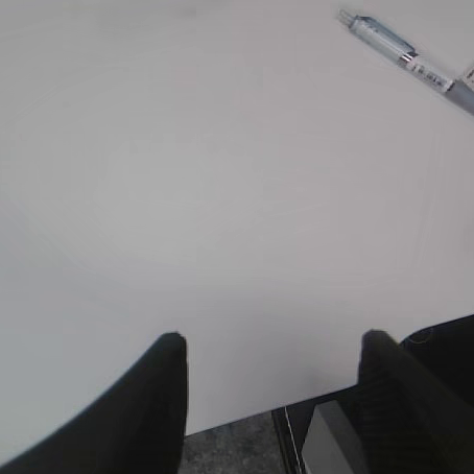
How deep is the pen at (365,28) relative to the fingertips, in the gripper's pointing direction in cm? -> 29.3 cm
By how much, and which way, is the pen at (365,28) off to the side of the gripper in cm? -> right 6.8 cm
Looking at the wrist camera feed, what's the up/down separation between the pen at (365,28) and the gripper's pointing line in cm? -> up 7.7 cm
